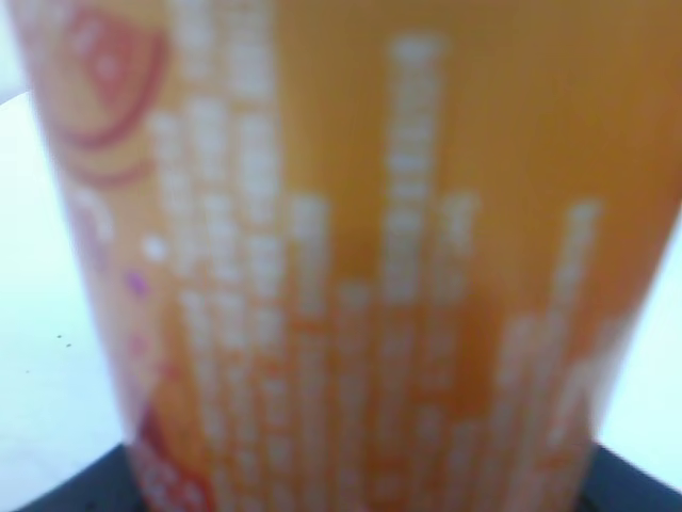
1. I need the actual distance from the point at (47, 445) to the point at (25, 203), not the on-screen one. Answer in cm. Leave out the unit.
19.8
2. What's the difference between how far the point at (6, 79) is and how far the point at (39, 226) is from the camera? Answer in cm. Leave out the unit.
23.3
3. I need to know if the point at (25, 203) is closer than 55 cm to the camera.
yes
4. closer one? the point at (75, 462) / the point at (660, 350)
point at (75, 462)
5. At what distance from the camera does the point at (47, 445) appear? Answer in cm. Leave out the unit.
19.8
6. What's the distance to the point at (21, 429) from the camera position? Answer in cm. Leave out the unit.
20.3
